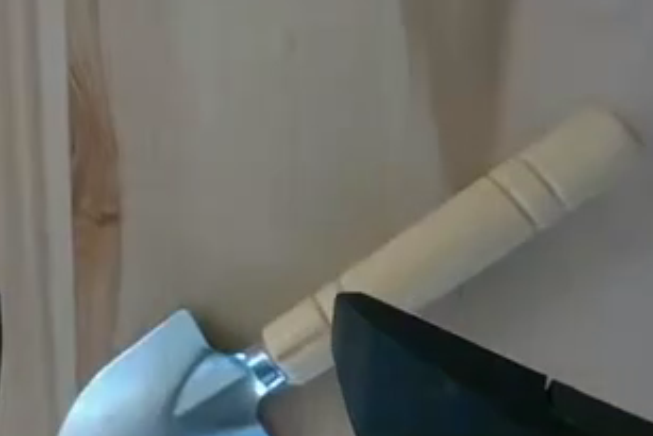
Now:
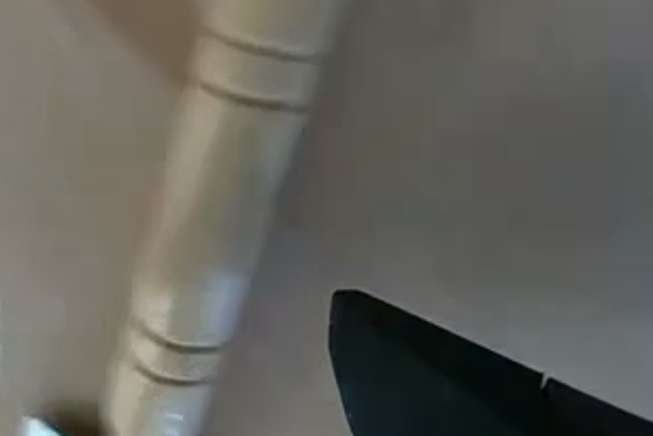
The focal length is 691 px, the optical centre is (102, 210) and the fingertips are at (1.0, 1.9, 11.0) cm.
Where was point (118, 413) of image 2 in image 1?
[273, 333]
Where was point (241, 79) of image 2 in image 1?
[522, 191]
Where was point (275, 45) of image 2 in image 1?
[555, 187]
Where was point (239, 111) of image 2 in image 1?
[509, 206]
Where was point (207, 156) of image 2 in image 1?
[470, 217]
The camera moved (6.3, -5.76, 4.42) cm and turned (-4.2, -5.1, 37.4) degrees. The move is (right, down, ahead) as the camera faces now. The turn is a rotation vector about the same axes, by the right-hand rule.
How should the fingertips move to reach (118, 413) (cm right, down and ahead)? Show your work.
Same point in image 1: (273, 333)
Lens distortion: small
Without the rotation = (273, 333) rotated by (4.2, 5.1, -37.4) degrees = (360, 136)
Shift in y = 136 − 413 = -277 px
Pixels from centre = 136 − 210 = -74 px
Depth = (focal length × move down − pixels from centre × move ahead) / shift = (691 × (-5.76) − (-74) × 4.42) / (-277) = (-3980.16 − (-327.08)) / (-277) = -3653.08 / (-277) = 13.2 cm
Right of the camera = (x − centre x) × depth / focal length = (118 − 102) × 13.2 / 691 = 0.3 cm
Down from the camera = (y − centre y) × depth / focal length = (413 − 210) × 13.2 / 691 = 3.9 cm
From the fingertips = (right, down, depth) − fingertips = (0.3, 3.9, 13.2) − (1.0, 1.9, 11.0) = (-0.7, 2.0, 2.2) cm
Between the fingers? no
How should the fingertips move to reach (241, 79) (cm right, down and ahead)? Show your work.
Same point in image 1: (522, 191)
Lens distortion: small
Without the rotation = (522, 191) rotated by (4.2, 5.1, -37.4) degrees = (492, -150)
Shift in x = 492 − 241 = 251 px
Pixels from centre = 492 − 102 = 390 px
Depth = (focal length × move right − pixels from centre × move ahead) / shift = (691 × 6.3 − 390 × 4.42) / 251 = (4353.3 − 1723.8) / 251 = 2629.5 / 251 = 10.5 cm
Right of the camera = (x − centre x) × depth / focal length = (241 − 102) × 10.5 / 691 = 2.1 cm
Down from the camera = (y − centre y) × depth / focal length = (79 − 210) × 10.5 / 691 = -2.0 cm
From the fingertips = (right, down, depth) − fingertips = (2.1, -2.0, 10.5) − (1.0, 1.9, 11.0) = (1.1, -3.9, -0.5) cm
Between the fingers? no
